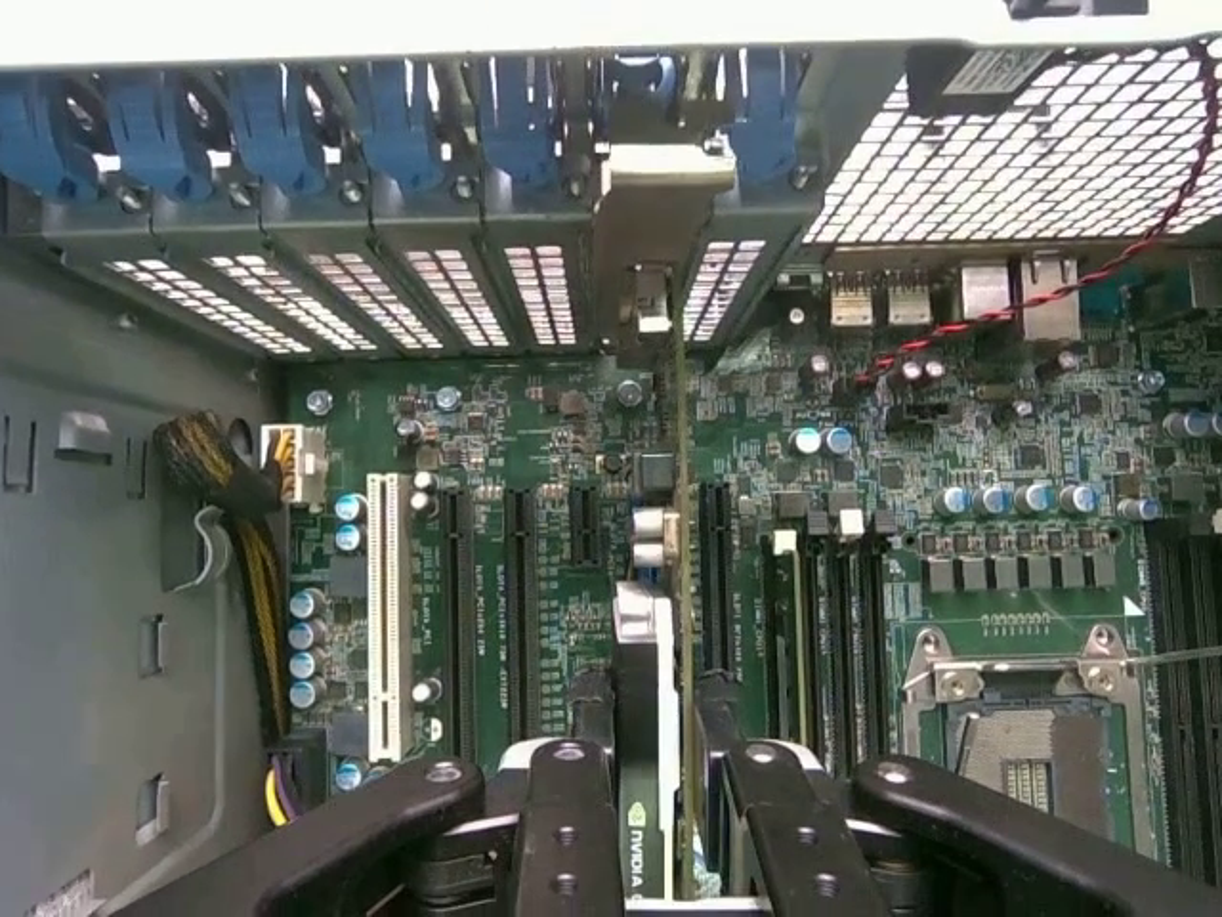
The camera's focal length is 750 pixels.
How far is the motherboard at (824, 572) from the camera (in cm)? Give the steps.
Real span ≈ 29.2 cm
Endpoints: (293, 572), (1205, 572)
Apparent span = 1205 - 293 = 912 px
Depth = focal length · real span / apparent span = 750 · 29.2 / 912 = 24.0 cm
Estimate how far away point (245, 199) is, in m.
0.136
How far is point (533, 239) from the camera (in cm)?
14.8
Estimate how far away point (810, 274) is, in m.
0.221
